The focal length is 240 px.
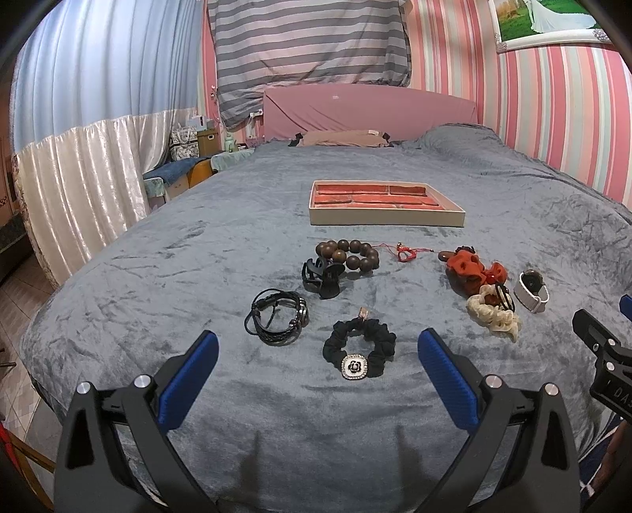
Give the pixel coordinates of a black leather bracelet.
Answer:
(277, 316)

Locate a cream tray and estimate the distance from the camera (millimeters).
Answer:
[385, 218], 451 millimeters

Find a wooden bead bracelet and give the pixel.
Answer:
(350, 255)

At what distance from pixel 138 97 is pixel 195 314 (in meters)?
2.013

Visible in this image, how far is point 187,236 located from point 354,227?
33.6cm

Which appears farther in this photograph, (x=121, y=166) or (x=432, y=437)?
(x=121, y=166)

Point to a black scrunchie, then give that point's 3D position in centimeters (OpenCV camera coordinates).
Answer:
(358, 349), at (4.1, 8.9, 22.3)

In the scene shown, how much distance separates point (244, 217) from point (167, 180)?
1.429 metres

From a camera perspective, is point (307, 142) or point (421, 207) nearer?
point (421, 207)

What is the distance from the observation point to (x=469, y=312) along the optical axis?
25.2cm

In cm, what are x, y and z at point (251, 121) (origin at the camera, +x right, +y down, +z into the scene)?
(-61.9, -129.4, 197.9)

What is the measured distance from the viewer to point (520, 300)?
10.23 inches

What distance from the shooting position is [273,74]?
1673 mm

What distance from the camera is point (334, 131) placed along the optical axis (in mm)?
1849

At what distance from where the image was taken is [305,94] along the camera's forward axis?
176.6cm

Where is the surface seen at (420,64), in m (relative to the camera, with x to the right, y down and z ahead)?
(0.948, -1.772, 1.540)

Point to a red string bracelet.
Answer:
(405, 253)

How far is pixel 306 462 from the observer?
0.432ft

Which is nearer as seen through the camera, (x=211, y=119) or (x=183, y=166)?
(x=183, y=166)

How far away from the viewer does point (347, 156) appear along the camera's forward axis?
119.9 centimetres

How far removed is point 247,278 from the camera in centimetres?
33.0

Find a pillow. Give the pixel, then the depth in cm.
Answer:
[340,138], 173.4 cm

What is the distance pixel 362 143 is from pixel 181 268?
1.685 metres
